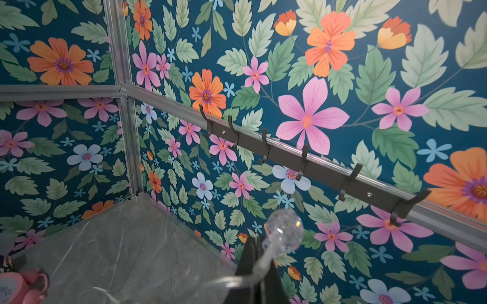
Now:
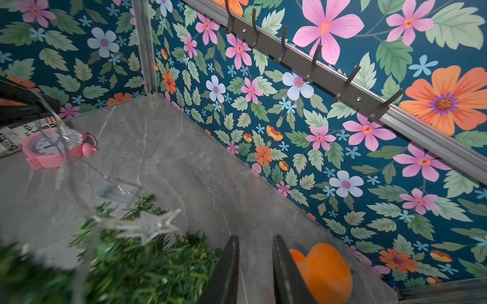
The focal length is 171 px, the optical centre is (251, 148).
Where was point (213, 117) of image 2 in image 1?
[202, 216]
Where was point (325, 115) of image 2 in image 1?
[331, 208]
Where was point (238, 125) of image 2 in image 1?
[231, 223]
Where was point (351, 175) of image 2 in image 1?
[389, 287]
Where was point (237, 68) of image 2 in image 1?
[223, 163]
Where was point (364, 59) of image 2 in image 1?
[360, 147]
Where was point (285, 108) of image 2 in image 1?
[282, 202]
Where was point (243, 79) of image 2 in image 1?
[230, 175]
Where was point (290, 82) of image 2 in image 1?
[282, 175]
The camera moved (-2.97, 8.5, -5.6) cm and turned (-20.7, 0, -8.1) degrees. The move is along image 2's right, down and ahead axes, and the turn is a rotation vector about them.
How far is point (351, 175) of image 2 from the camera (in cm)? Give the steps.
Match in image 1: (389, 287)
Lens distortion: small, but non-square pixels can throw off triangulation
Depth by eye ≈ 46.0 cm
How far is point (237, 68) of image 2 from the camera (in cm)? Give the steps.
Match in image 1: (223, 163)
Lens distortion: small, but non-square pixels can throw off triangulation
Depth by eye ≈ 50.9 cm
